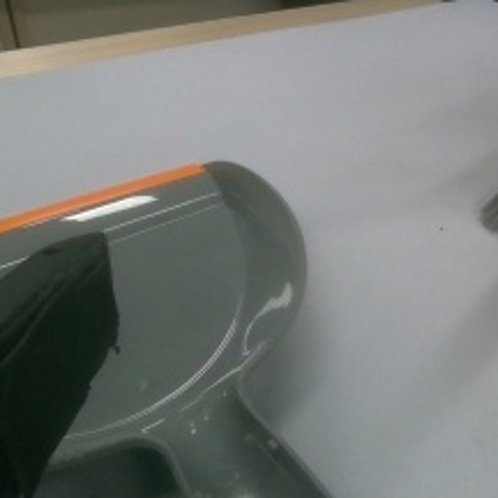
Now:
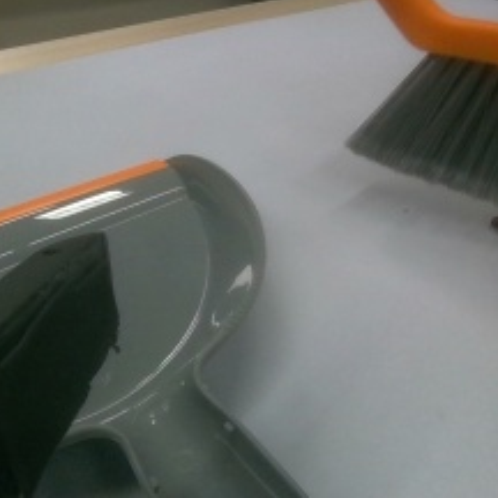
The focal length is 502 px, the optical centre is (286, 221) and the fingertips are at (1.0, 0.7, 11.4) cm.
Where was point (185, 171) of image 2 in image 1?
[221, 177]
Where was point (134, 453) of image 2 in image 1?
[178, 464]
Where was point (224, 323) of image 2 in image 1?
[265, 337]
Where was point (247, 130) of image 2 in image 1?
[284, 137]
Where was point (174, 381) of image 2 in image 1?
[215, 391]
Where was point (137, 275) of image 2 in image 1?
[169, 281]
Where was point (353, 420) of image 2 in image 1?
[392, 440]
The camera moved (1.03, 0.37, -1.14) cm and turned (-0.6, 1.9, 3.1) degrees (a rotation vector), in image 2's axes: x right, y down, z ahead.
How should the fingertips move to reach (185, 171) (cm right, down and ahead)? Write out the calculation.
In image 1: (221, 177)
Lens distortion: small
With the camera's turn undone = (221, 177) rotated by (0.6, -1.9, -3.1) degrees = (201, 176)
Disparity in x = 201 - 185 = 16 px
Pixels from centre = 201 - 286 = -85 px
Depth = (focal length * move right - pixels from centre * move ahead) / disparity = (502 * 1.03 - (-85) * (-1.14)) / 16 = (517.06 - 96.9) / 16 = 420.16 / 16 = 26.3 cm
Right of the camera = (x - centre x) * depth / focal length = (185 - 286) * 26.3 / 502 = -5.3 cm
Down from the camera = (y - centre y) * depth / focal length = (171 - 221) * 26.3 / 502 = -2.6 cm
Offset = (right, down, depth) - fingertips = (-5.3, -2.6, 26.3) - (1.0, 0.7, 11.4) = (-6.3, -3.3, 14.9) cm
Between the fingers? no
